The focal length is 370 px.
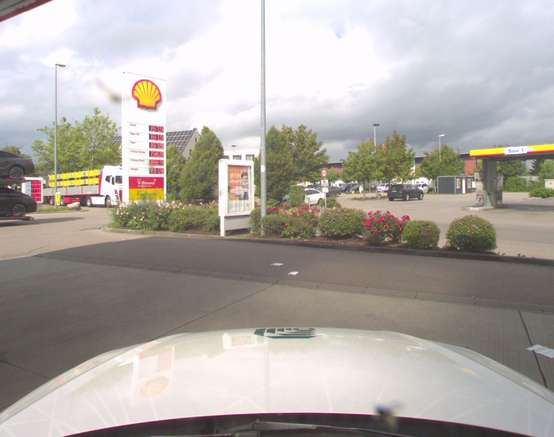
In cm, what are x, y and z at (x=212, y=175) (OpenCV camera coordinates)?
(-566, -378, 3256)

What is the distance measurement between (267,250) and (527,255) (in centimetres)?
637

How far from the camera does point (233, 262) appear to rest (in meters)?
8.11

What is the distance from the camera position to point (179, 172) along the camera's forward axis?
39092mm

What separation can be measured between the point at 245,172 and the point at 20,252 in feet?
23.8

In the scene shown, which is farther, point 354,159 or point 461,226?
point 354,159

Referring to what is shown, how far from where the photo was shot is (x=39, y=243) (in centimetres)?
1227

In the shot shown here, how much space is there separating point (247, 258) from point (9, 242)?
30.0 ft

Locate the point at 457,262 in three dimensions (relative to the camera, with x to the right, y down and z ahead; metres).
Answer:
(3.66, 0.87, 7.65)

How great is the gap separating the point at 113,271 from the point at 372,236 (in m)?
6.10

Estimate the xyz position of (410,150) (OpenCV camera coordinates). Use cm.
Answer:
(1557, -791, 4279)

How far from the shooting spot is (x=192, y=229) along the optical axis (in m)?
13.9

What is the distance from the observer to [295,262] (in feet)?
26.0

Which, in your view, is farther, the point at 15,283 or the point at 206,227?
the point at 206,227

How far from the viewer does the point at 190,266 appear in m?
7.97

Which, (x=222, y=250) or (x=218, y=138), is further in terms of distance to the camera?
(x=218, y=138)

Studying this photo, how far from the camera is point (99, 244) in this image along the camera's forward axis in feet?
38.2

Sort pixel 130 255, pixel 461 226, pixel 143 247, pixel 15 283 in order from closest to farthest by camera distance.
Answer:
pixel 15 283 → pixel 461 226 → pixel 130 255 → pixel 143 247

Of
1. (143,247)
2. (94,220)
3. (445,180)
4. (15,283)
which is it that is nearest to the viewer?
(15,283)

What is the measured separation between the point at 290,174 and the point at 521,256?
63.6 feet

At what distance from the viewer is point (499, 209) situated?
23502mm

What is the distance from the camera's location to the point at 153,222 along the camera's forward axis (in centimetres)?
1449

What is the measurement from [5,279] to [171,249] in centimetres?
378
